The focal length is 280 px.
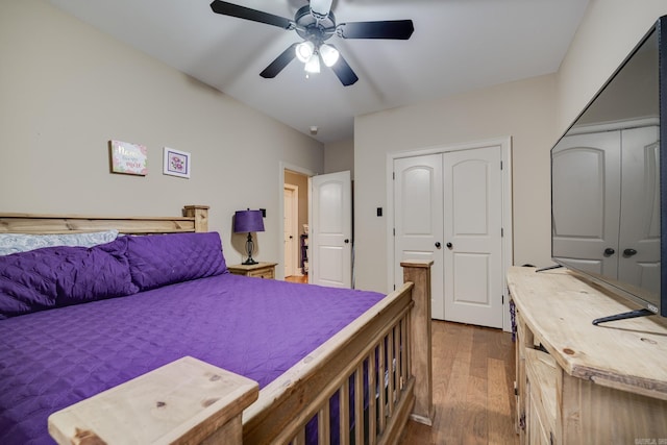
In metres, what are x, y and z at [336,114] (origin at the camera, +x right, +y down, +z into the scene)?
(0.03, -1.41, 3.61)

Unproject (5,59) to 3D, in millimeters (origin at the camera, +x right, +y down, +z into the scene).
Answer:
(-1925, -955, 1628)

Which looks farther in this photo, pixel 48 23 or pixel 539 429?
pixel 48 23

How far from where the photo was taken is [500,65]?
2.50 m

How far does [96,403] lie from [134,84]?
2681 millimetres

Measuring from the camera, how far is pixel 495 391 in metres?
1.80

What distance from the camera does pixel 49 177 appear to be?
5.88 ft

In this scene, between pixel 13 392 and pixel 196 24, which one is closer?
pixel 13 392

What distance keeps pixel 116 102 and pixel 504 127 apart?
11.4ft

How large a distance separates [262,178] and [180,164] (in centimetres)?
108

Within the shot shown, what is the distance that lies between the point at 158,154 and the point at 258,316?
1940 mm

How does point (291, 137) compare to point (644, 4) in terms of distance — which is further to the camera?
point (291, 137)

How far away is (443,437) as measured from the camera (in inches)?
57.0

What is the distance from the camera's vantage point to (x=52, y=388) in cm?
69

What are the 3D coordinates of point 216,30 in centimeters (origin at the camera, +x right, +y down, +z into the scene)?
(-87, -143, 206)

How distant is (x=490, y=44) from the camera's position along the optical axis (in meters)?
2.22

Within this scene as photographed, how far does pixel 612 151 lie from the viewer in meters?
0.93

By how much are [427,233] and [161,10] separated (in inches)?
120

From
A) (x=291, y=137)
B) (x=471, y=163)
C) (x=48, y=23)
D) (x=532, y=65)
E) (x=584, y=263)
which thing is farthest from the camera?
(x=291, y=137)

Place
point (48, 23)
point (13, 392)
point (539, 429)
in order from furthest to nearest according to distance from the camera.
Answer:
point (48, 23) > point (539, 429) > point (13, 392)

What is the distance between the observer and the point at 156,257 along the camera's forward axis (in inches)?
72.7

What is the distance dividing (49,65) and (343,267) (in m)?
3.49

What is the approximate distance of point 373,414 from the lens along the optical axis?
1.06 metres
